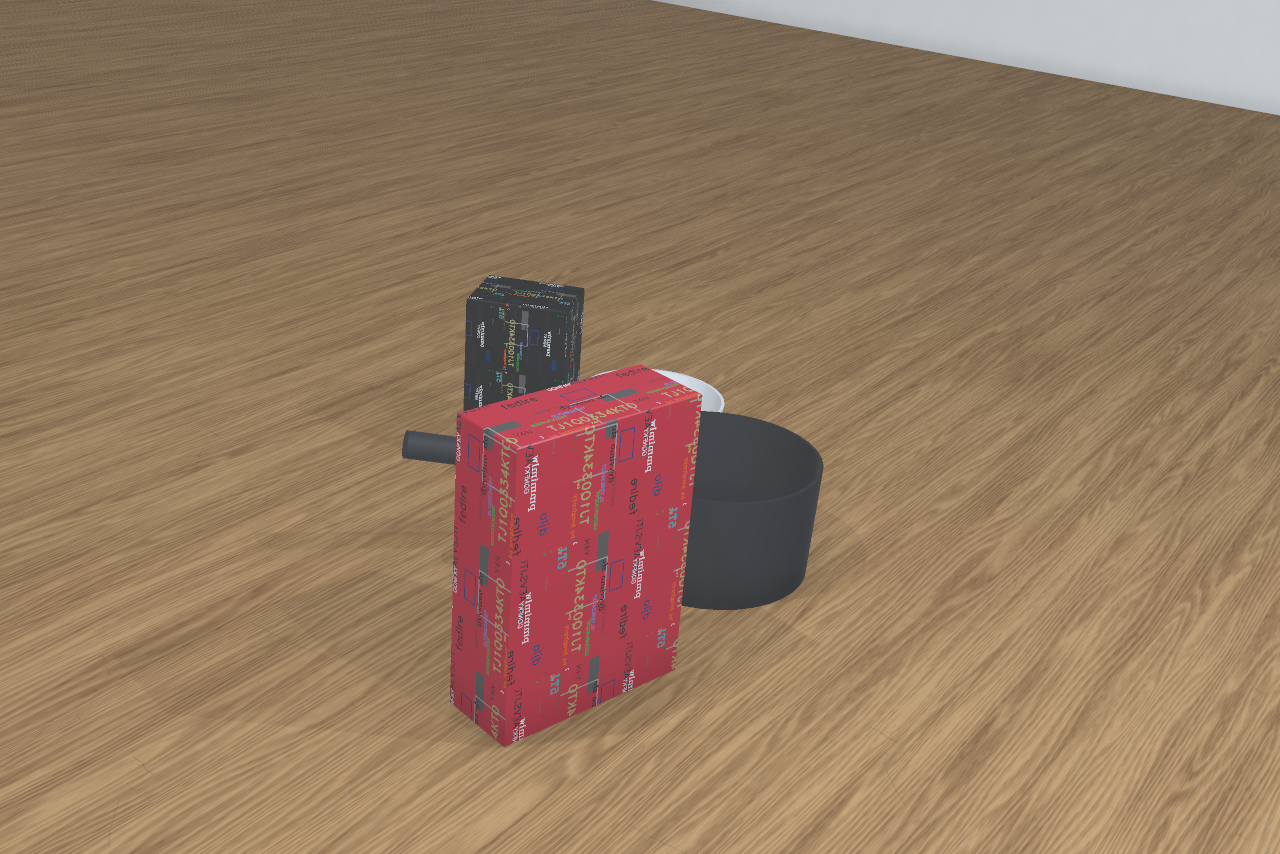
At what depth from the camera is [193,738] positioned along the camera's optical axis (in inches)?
37.34

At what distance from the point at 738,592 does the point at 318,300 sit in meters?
0.769

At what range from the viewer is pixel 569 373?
1.295m

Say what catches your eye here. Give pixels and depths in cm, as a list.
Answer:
- box (569, 546): 93.5 cm

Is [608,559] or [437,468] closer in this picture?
[608,559]

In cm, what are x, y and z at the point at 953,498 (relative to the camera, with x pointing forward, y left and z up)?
(134.9, -28.9, -6.6)

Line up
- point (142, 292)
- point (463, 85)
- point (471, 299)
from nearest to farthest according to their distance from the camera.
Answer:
1. point (471, 299)
2. point (142, 292)
3. point (463, 85)

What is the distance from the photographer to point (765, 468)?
4.112ft

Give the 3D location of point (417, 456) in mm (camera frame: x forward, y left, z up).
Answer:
(1100, 168, -22)

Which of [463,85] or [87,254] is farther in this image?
[463,85]

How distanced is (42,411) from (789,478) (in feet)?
2.310

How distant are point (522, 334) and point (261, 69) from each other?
1.786 meters

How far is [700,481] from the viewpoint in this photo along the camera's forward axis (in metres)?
1.275

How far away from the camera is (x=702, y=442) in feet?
4.136

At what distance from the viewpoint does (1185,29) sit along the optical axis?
126.83 inches

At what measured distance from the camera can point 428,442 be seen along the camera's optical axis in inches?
43.32

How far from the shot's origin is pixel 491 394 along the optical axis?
129.0cm

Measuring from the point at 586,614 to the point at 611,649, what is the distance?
45 millimetres
